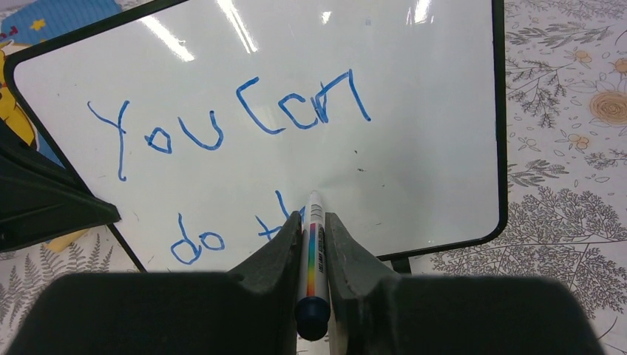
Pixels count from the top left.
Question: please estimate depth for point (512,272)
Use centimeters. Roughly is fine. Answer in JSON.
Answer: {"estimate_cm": 26}

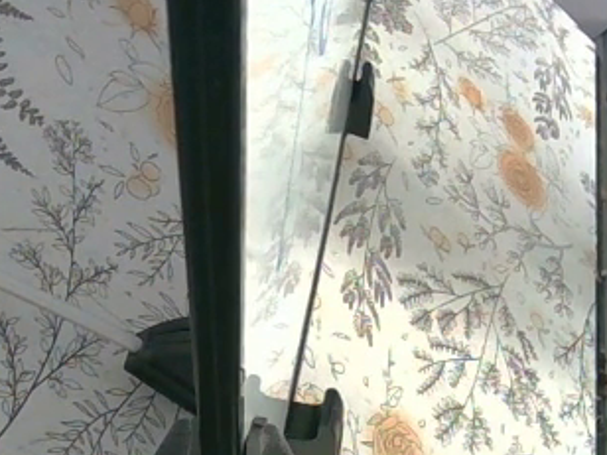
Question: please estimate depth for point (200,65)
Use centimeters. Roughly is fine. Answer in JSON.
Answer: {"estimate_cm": 8}

